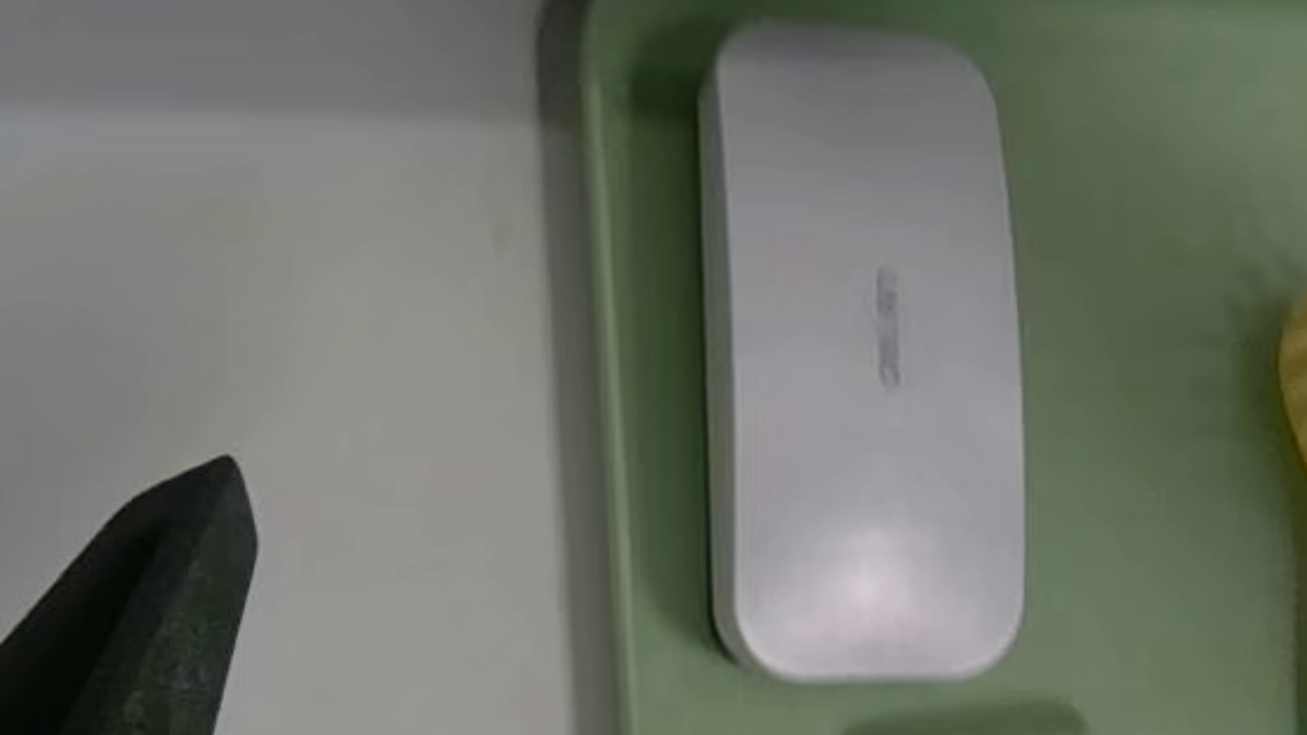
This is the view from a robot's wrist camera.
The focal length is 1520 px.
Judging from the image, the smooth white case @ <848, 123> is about 12.8 centimeters long.
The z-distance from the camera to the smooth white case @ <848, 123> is 29.5 centimeters.
